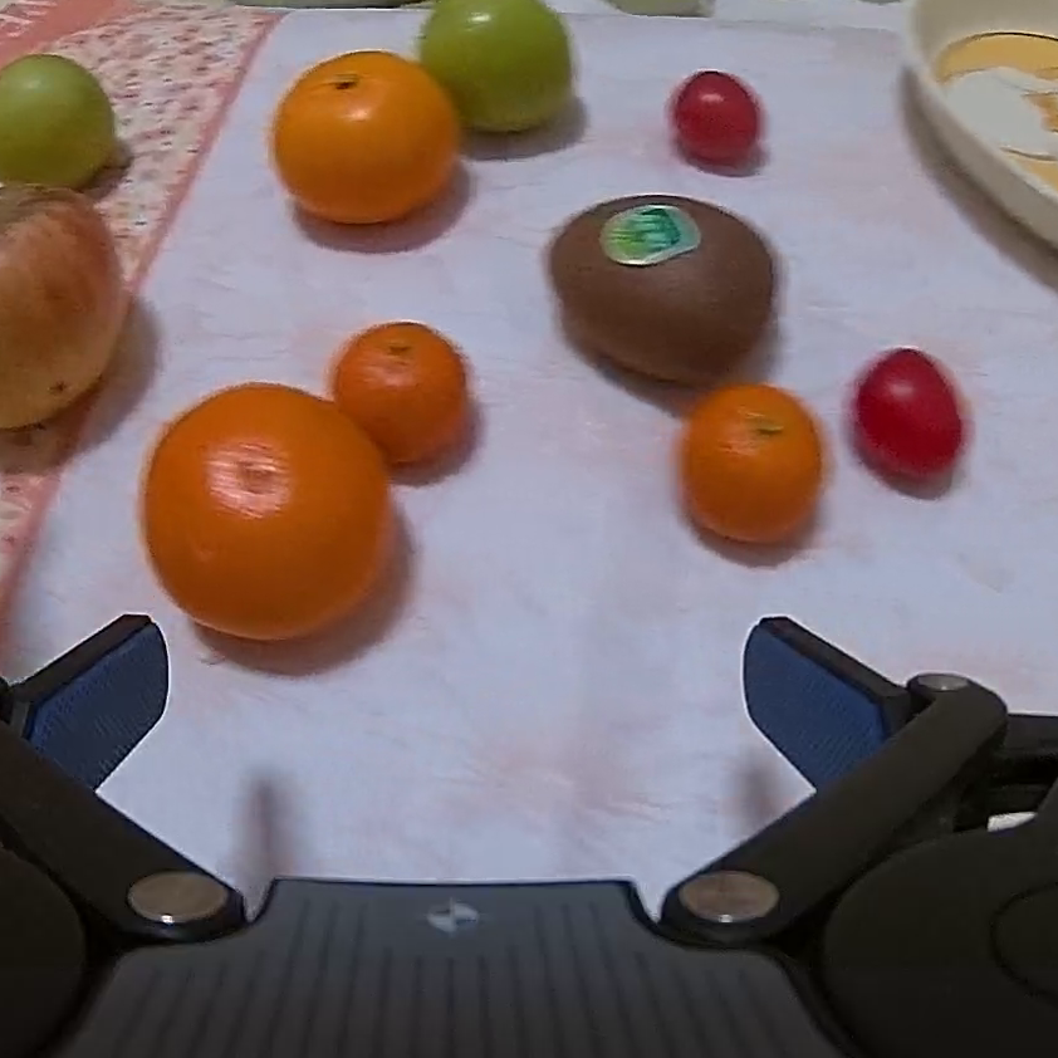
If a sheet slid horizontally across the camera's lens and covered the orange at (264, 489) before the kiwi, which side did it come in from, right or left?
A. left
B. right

A

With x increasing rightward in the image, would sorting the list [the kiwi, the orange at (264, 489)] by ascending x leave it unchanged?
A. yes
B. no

B

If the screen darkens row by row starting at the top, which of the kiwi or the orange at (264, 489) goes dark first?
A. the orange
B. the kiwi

B

